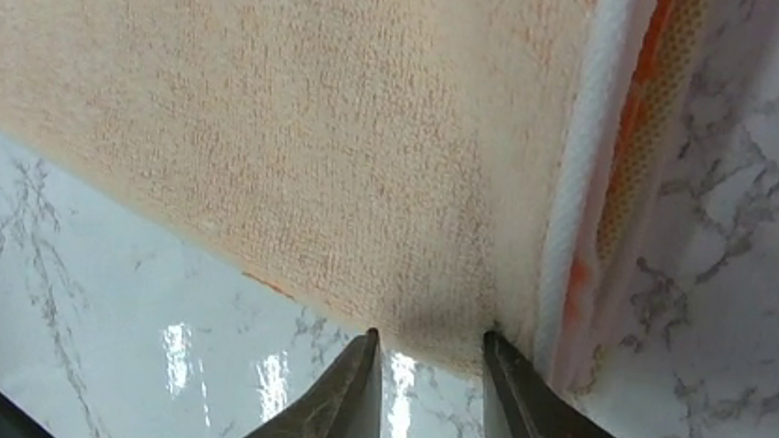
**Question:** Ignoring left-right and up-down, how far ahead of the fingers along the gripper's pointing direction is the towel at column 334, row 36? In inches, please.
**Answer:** 1.6 inches ahead.

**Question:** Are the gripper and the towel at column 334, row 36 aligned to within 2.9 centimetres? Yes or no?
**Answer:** no

